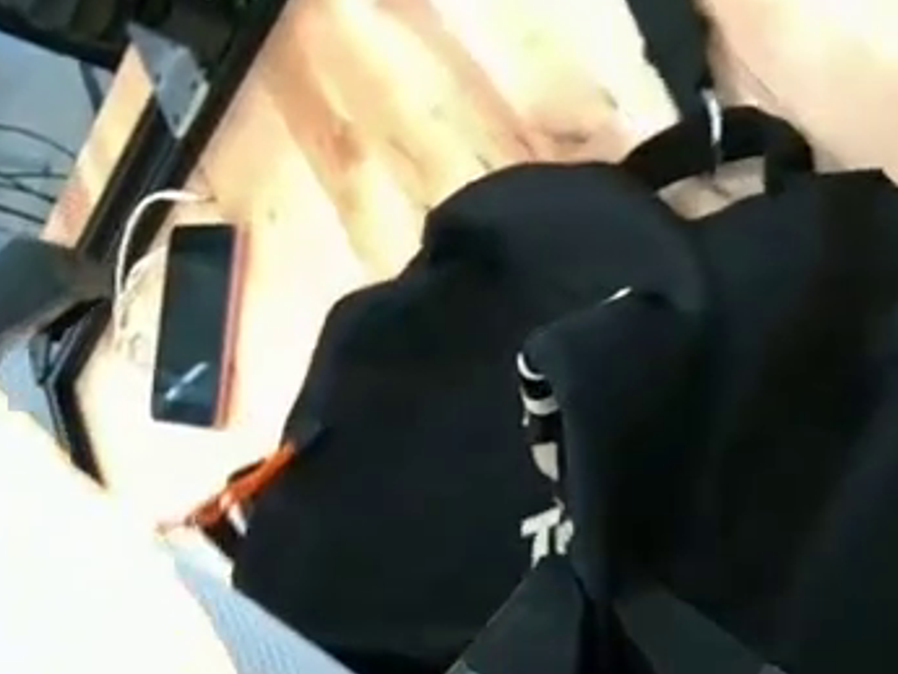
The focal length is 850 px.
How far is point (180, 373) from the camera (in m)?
0.622
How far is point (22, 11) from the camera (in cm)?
51.4
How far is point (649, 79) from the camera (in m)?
0.396
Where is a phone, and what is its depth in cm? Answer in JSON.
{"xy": [204, 245], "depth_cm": 61.3}
